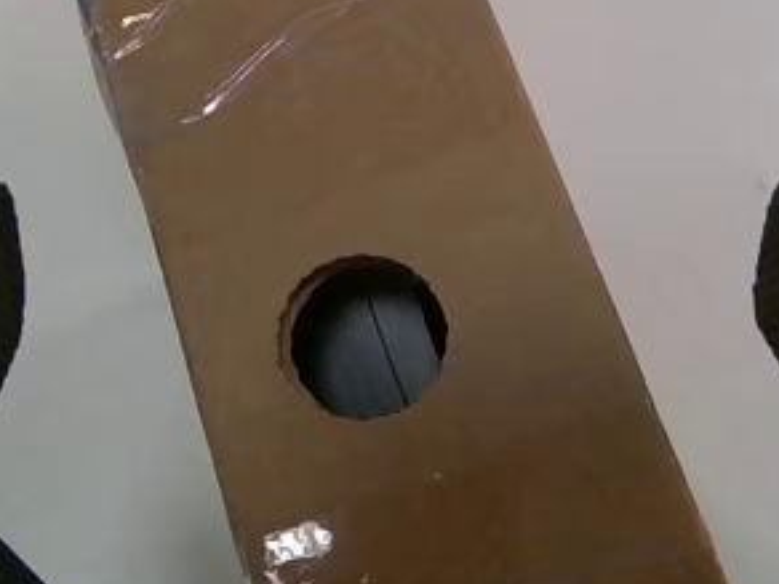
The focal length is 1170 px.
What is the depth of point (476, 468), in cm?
13.8
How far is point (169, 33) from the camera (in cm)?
15.9
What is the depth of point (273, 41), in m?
0.158
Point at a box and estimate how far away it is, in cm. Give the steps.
Pixel: (382, 281)
Edge pixels: (173, 312), (568, 196)
Size in the image = √((568 - 173)² + (312 - 196)²) = 412 px
Physical size ≈ 5.2 cm
Depth = focal length · physical size / size in the image = 1170 · 5.2 / 412 = 14.8 cm
